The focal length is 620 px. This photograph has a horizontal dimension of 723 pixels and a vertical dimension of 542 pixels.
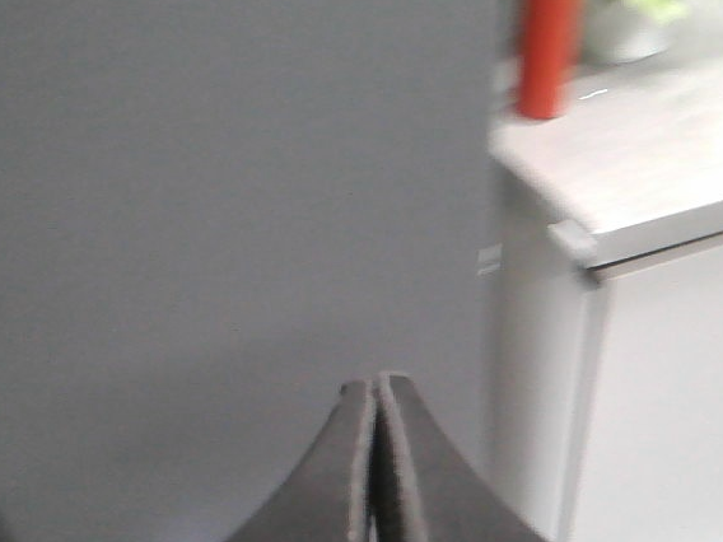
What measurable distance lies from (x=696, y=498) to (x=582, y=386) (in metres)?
0.459

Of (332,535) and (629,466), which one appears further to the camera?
(629,466)

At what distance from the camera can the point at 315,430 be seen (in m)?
0.508

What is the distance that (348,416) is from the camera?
0.099 meters

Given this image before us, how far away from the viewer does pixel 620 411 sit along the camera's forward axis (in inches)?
35.28

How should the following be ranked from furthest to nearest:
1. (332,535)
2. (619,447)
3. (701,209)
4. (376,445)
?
(619,447) > (701,209) > (376,445) > (332,535)

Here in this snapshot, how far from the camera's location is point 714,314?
851mm

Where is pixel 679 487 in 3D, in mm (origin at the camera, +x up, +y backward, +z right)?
(-366, -1063, 537)

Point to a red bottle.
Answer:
[549,32]

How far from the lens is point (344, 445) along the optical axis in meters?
0.089

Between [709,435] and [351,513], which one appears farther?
[709,435]

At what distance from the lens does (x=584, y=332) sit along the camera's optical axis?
2.535ft

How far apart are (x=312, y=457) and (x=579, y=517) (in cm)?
104.8

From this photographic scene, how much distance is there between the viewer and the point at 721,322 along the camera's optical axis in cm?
86.5

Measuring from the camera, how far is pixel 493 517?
73 mm

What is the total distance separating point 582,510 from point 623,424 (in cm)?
17.9

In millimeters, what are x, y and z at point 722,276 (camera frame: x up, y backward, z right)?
(-7, -810, 472)

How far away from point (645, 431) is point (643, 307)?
26.5 centimetres
